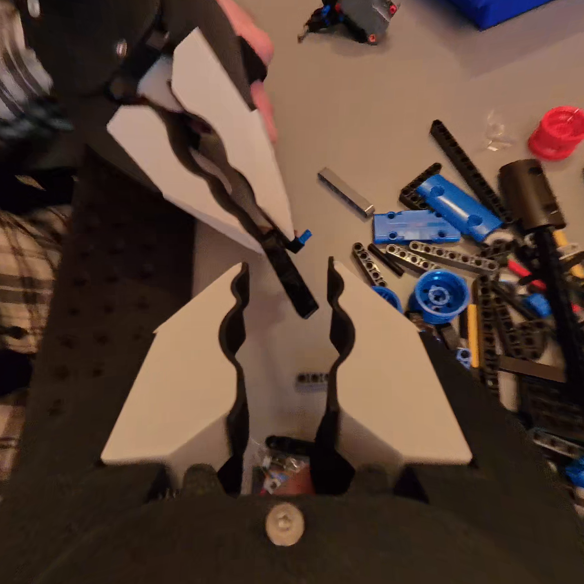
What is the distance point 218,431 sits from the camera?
6.7cm

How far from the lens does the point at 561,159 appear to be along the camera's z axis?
24.2 cm

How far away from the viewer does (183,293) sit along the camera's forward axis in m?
0.23

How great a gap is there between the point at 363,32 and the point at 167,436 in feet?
1.23

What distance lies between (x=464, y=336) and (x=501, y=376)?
0.096 ft

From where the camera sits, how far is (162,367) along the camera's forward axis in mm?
80

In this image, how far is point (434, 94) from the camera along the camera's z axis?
28.1 cm

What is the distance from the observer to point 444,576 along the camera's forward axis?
4.4 cm

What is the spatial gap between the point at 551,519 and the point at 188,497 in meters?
0.06

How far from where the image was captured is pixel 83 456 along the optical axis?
0.06 meters

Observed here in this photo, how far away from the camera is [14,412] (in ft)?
0.74

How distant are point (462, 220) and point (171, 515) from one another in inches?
9.04

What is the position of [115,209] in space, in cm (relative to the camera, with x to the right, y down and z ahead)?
(-13.4, -6.2, 24.9)

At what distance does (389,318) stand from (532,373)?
0.463ft

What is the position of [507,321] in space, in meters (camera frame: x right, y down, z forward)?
(0.129, 0.018, 0.199)

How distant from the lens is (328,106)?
0.953ft

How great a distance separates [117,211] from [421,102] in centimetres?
26.2

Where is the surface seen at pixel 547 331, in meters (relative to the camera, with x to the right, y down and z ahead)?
(0.147, 0.023, 0.191)
